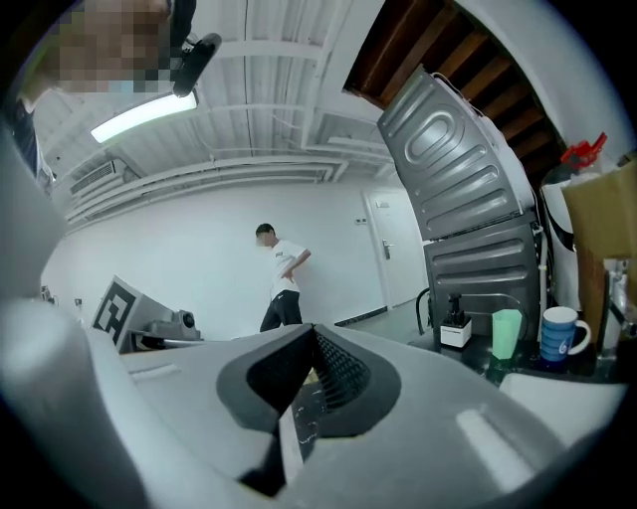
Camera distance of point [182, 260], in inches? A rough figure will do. About 61 in
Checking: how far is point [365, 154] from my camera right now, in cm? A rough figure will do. About 181 cm
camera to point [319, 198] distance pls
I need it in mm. About 2182 mm
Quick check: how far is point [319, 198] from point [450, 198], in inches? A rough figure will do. About 73 in
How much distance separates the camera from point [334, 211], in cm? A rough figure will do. About 220 cm
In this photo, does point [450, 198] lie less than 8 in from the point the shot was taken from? No
